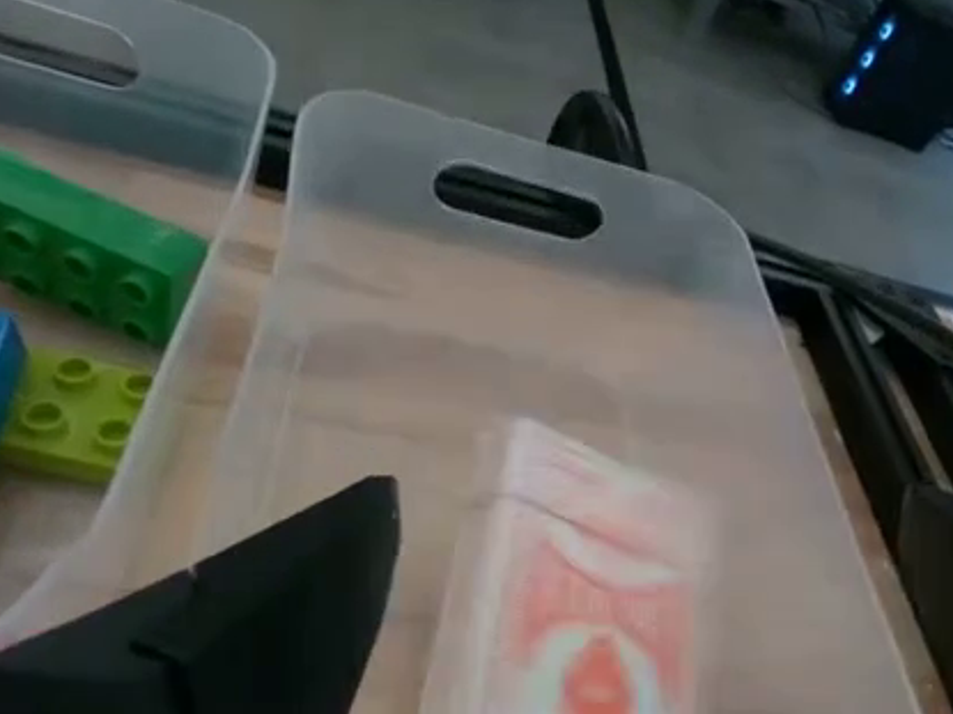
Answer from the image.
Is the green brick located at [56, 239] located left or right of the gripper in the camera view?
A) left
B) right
A
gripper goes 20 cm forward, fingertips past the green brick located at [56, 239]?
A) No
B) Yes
B
